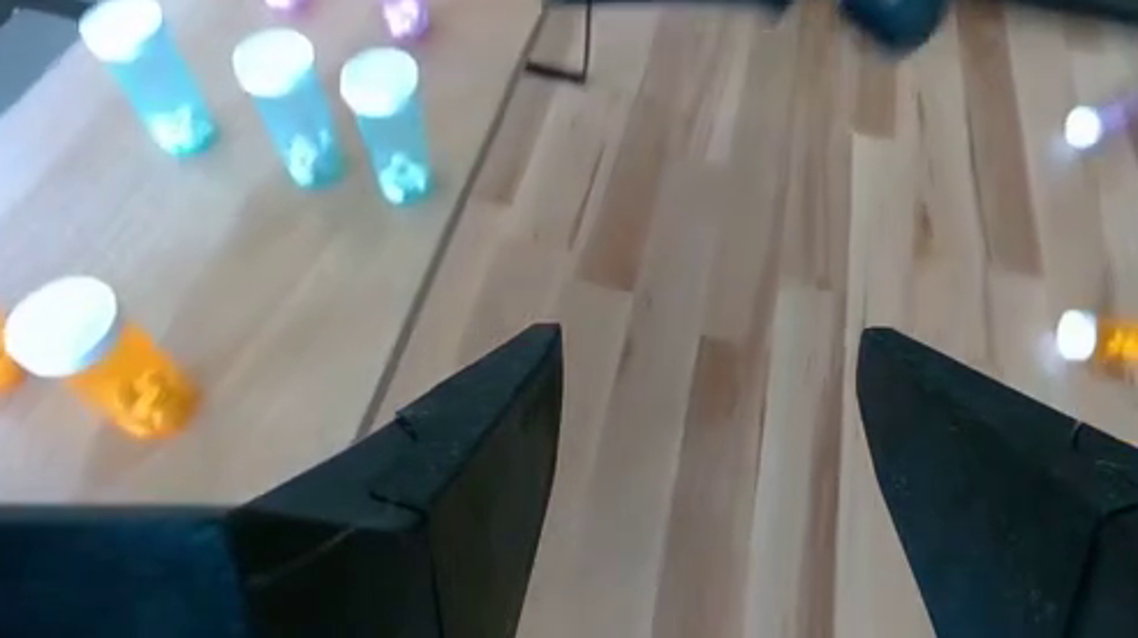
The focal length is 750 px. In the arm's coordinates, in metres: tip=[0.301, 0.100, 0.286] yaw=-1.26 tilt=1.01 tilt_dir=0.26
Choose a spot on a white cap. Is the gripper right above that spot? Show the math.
White cap: pixel (63, 327)
Where the gripper would land: below the picture
Gap right in the picture ≈ -0.163 m
Gap up in the picture ≈ 0.050 m
Picture right, in the arm's axes = (cos(yaw), sin(yaw)) = (cos(-1.26), sin(-1.26)) = (0.306, -0.952)
Picture up, in the arm's axes = (-sin(yaw), cos(yaw)) = (0.952, 0.306)
Move = gap right × picture right + gap up × picture up = -0.163 × (0.306, -0.952) + 0.050 × (0.952, 0.306) = (-0.002, 0.170) m
New position = tip + move = (0.301, 0.100) + (-0.002, 0.170) = (0.299, 0.270) m
Length of the move = √((-0.002)² + 0.170²) = 0.170 m
Lined up (within 0.02 m)? 0.170 ≥ 0.02, so no
